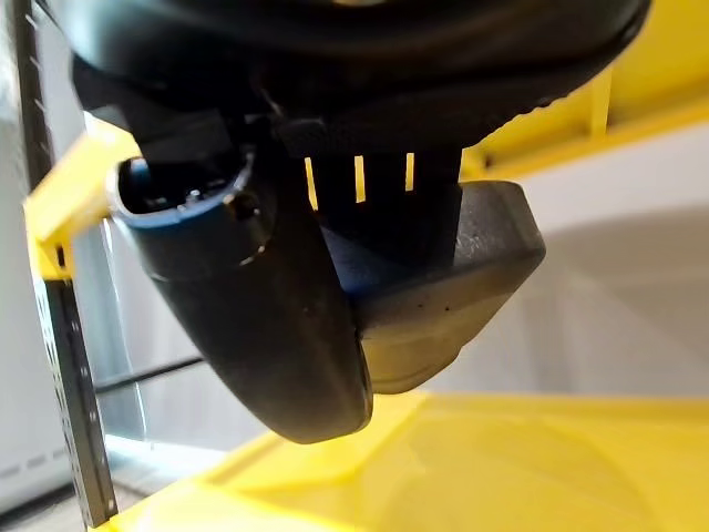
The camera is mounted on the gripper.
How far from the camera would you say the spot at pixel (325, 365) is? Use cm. About 6.9 centimeters from the camera.
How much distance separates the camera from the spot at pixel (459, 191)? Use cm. 9.0 centimeters from the camera.
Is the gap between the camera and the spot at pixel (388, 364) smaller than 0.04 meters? nope
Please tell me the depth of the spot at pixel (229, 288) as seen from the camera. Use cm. It's about 5.8 centimeters away.
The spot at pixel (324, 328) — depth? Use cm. Depth: 6.7 centimeters.
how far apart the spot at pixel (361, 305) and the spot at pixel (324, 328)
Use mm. Somewhere around 14 millimeters.
